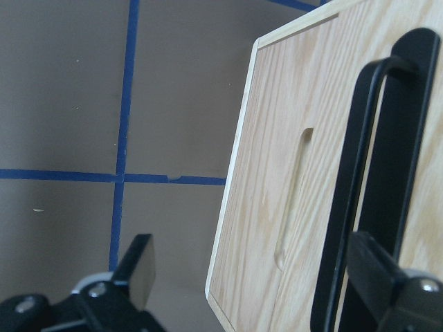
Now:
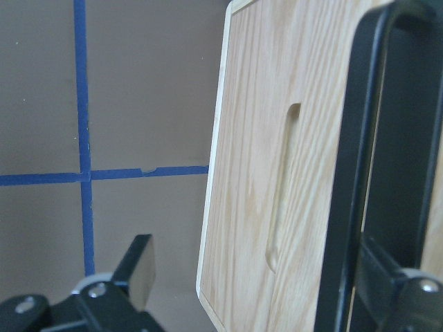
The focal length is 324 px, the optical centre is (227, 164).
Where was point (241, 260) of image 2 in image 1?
[251, 261]
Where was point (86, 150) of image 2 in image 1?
[123, 155]
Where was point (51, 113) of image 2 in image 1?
[98, 121]
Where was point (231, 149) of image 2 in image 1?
[249, 164]
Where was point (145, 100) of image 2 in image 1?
[177, 116]
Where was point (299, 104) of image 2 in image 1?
[312, 129]
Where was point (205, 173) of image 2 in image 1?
[223, 184]
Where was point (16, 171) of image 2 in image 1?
[63, 168]
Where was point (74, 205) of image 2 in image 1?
[107, 202]
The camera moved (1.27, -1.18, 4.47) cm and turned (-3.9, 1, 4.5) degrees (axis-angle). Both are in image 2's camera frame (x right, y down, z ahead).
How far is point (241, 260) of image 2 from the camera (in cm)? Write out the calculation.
Match in image 1: (251, 261)
Lens distortion: small
Without the rotation = (251, 261) rotated by (3.9, -1, -4.5) degrees = (251, 235)
Shift in y = 235 - 260 = -25 px
Pixels from centre = 235 - 164 = 71 px
Depth = (focal length · move down - pixels from centre · move ahead) / shift = (324 · (-1.18) - 71 · 4.47) / (-25) = (-382.32 - 317.37) / (-25) = -699.69 / (-25) = 28.0 cm
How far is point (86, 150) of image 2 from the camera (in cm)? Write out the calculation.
Match in image 1: (123, 155)
Lens distortion: small
Without the rotation = (123, 155) rotated by (3.9, -1, -4.5) degrees = (115, 141)
Shift in x = 115 - 86 = 29 px
Pixels from centre = 115 - 227 = -112 px
Depth = (focal length · move right - pixels from centre · move ahead) / shift = (324 · 1.27 - (-112) · 4.47) / 29 = (411.48 - (-500.64)) / 29 = 912.12 / 29 = 31.5 cm
